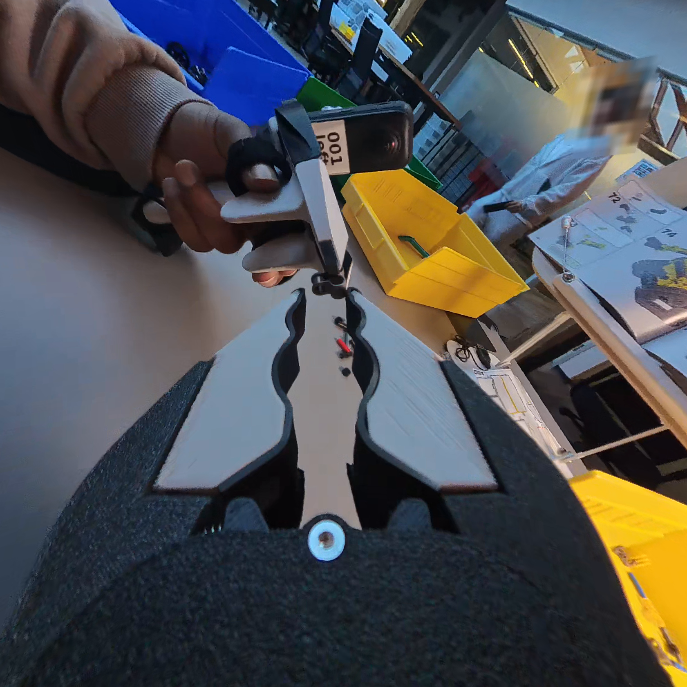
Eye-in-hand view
Distance from camera to the spot at x=513, y=478: does it exceed 4 centimetres?
yes

distance from camera to the spot at x=211, y=61?
around 56.4 centimetres

Tell me: the spot at x=547, y=147 or the spot at x=167, y=334, which is nearer the camera?
the spot at x=167, y=334

Say the depth of the spot at x=621, y=276.
around 35.6 centimetres

For this image, determine the depth of the spot at x=338, y=355.
around 31.2 centimetres

how far away is the spot at x=228, y=13 from the camera in this shot
around 52.0 centimetres

Give me the direct distance from the spot at x=513, y=478 to the spot at x=211, y=61.
around 78.3 centimetres

